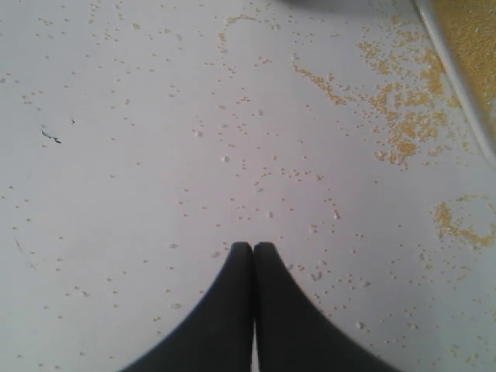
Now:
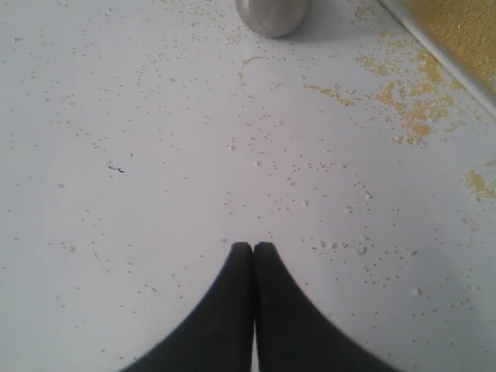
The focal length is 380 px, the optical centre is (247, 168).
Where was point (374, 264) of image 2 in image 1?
[326, 292]
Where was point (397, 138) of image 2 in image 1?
[380, 154]
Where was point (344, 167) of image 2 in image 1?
[319, 178]
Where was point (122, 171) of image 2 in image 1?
[58, 142]
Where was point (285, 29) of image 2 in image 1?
out of view
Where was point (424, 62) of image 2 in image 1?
[429, 66]
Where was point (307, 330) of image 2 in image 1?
on the gripper
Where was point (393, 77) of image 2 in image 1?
[393, 78]
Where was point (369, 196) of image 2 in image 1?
[336, 216]
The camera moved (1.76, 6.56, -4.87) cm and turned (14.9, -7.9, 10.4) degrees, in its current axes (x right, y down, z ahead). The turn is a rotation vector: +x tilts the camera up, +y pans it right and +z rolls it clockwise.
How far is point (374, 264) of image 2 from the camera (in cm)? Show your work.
Same point in image 1: (326, 292)
Lens distortion: small
With the camera's turn undone = (326, 292) rotated by (-14.9, 7.9, -10.4) degrees = (433, 398)
Shift in y = 398 − 264 = 134 px
Pixels from centre = 398 − 168 = 230 px
Depth = (focal length × move down − pixels from centre × move ahead) ÷ shift = (380 × 6.56 − 230 × (-4.87)) ÷ 134 = (2492.8 − (-1120.1)) ÷ 134 = 3612.9 ÷ 134 = 27.0 cm
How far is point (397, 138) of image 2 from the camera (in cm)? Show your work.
Same point in image 1: (380, 154)
Lens distortion: small
With the camera's turn undone = (380, 154) rotated by (-14.9, 7.9, -10.4) degrees = (449, 225)
Shift in y = 225 − 138 = 87 px
Pixels from centre = 225 − 168 = 57 px
Depth = (focal length × move down − pixels from centre × move ahead) ÷ shift = (380 × 6.56 − 57 × (-4.87)) ÷ 87 = (2492.8 − (-277.59)) ÷ 87 = 2770.39 ÷ 87 = 31.8 cm
